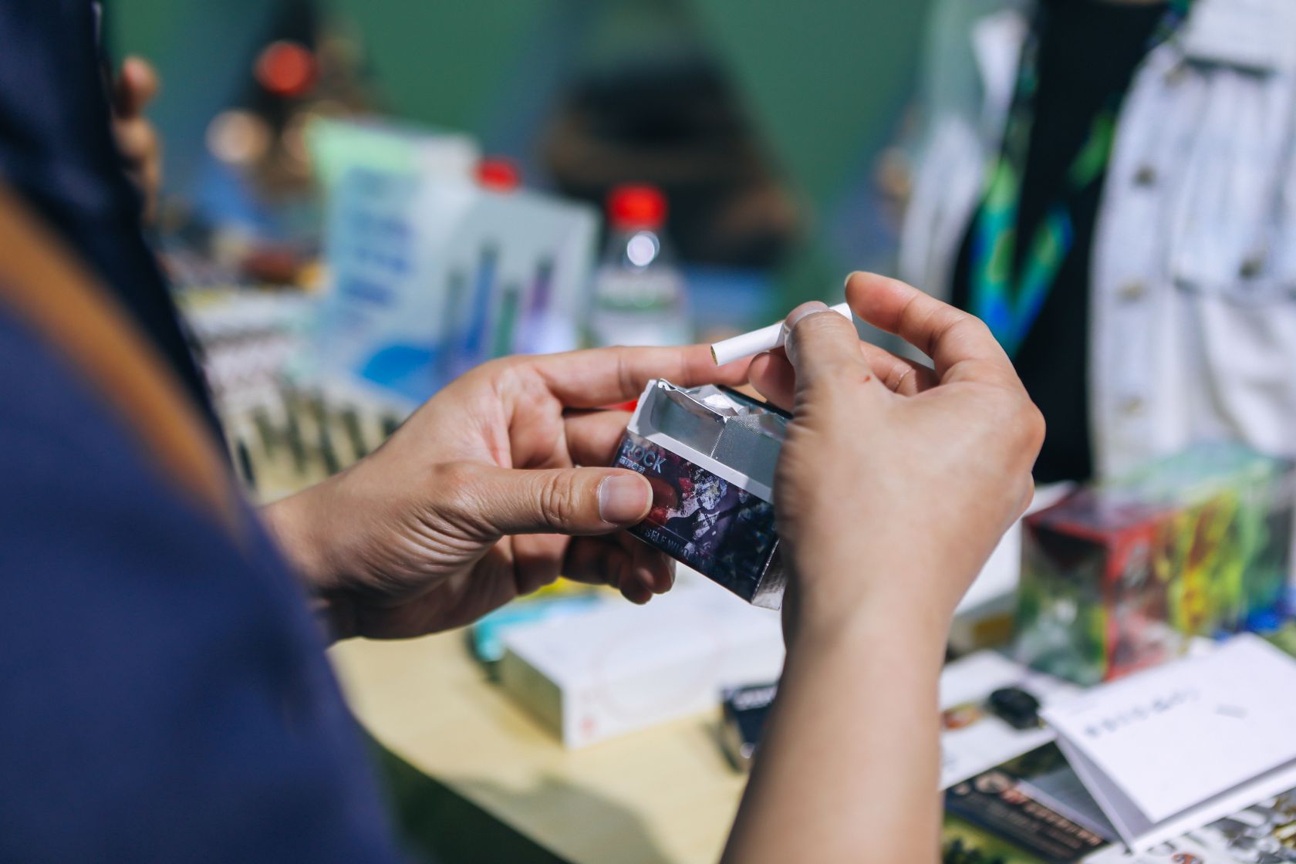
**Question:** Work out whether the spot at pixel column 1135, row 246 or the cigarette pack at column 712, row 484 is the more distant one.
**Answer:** It's the spot at pixel column 1135, row 246.

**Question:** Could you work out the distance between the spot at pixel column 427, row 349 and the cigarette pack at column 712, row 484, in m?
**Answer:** They're about 0.433 m apart.

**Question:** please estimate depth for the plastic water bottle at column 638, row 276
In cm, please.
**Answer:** The camera is 98.4 cm from the plastic water bottle at column 638, row 276.

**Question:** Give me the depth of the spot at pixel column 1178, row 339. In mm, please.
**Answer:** Estimated at 950 mm.

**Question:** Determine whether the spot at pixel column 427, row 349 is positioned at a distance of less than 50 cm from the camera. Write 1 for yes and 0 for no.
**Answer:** 0

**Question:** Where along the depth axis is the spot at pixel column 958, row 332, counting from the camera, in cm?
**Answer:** It's 48.9 cm away.

